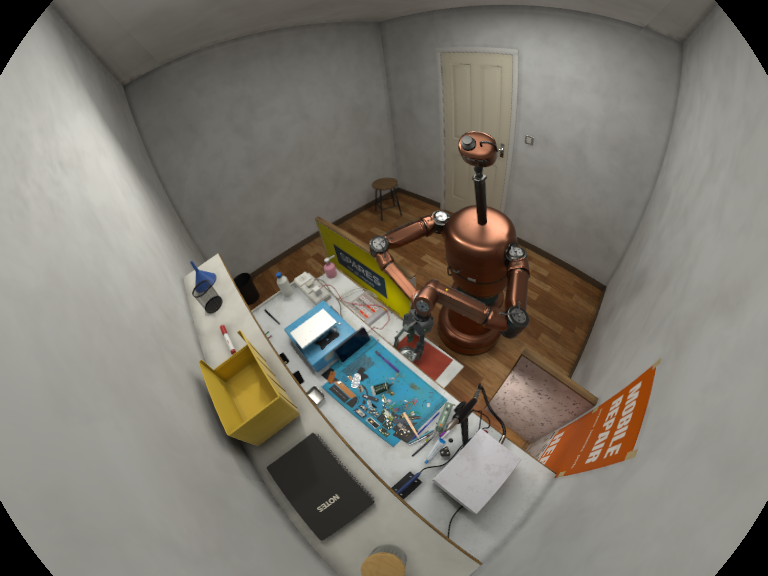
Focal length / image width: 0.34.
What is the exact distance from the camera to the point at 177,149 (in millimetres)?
1574

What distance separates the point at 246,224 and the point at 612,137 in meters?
3.501

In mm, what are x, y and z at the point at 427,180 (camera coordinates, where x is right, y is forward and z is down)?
(570, 3240, -1409)

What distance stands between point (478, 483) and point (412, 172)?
3484mm

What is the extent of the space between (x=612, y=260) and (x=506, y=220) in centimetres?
171.9

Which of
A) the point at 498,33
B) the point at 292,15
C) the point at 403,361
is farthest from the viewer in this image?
the point at 498,33

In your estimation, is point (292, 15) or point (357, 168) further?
point (357, 168)

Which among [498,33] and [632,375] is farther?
[498,33]

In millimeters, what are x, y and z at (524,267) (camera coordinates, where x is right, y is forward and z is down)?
(621, 1054, -91)

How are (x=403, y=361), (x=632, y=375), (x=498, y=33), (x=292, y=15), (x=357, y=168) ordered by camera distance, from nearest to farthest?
1. (x=632, y=375)
2. (x=403, y=361)
3. (x=292, y=15)
4. (x=498, y=33)
5. (x=357, y=168)

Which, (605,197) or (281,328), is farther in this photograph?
(605,197)

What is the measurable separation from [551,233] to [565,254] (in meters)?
0.271

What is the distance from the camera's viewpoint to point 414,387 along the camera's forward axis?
102.2cm

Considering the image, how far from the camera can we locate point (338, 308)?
4.465 feet

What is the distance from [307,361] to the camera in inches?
45.71

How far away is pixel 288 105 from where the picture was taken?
2.070m

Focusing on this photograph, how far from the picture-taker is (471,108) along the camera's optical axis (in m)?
2.131

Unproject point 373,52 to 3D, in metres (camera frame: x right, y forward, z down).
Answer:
(-0.123, 2.238, -2.769)

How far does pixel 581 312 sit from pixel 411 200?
8.572ft

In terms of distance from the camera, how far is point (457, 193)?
9.849ft

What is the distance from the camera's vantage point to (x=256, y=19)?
1.053 metres

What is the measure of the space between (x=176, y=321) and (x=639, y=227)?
2978mm

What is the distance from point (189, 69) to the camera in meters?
1.227
